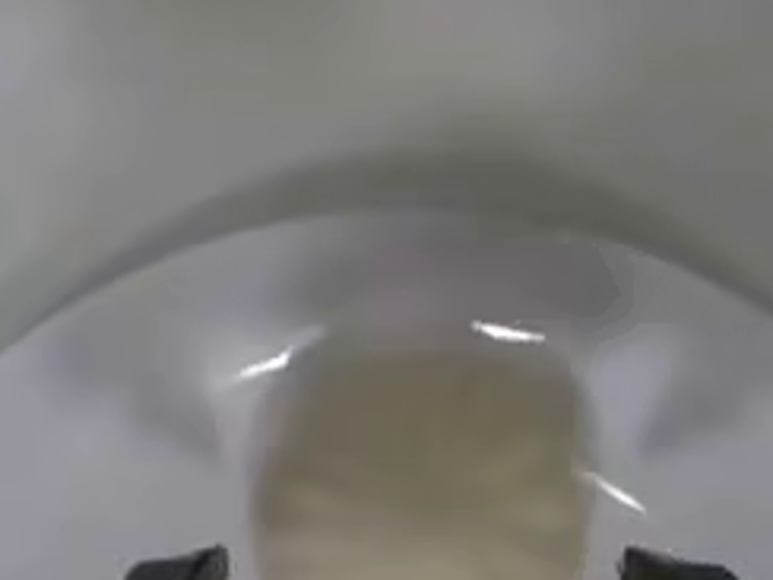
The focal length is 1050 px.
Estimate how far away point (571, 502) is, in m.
0.269
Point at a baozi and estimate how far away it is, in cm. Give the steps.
Location: (416, 502)
Edges: (251, 494), (600, 494)
Span in pixels = 600 - 251 = 349 px
True span: about 8.9 cm
Depth = focal length * true span / span in pixels = 1050 * 8.9 / 349 = 26.8 cm
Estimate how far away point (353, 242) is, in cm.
26.3
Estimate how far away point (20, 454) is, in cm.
25.6
